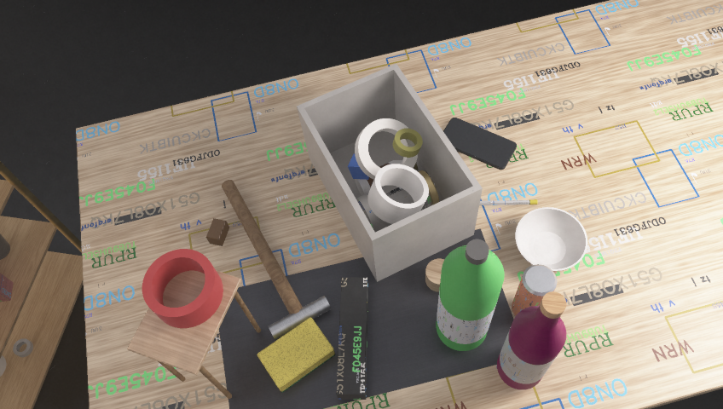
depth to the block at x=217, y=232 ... 1.227m
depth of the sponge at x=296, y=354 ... 1.100m
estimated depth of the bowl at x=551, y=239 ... 1.203m
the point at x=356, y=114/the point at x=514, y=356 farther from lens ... the point at x=356, y=114
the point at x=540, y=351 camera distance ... 0.911m
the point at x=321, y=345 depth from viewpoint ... 1.105m
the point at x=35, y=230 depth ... 1.956m
